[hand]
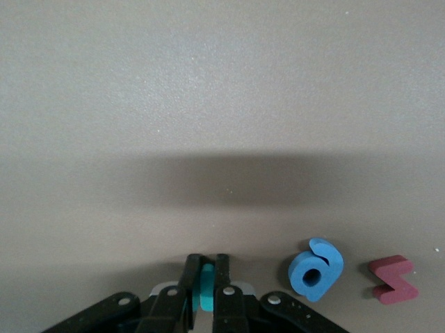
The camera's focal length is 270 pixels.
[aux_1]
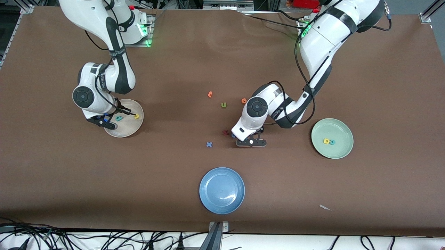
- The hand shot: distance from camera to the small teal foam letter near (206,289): 150 millimetres
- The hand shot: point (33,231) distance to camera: 156 millimetres
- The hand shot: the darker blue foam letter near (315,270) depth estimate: 157 millimetres
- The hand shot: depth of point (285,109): 146 millimetres
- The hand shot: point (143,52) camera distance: 142 millimetres
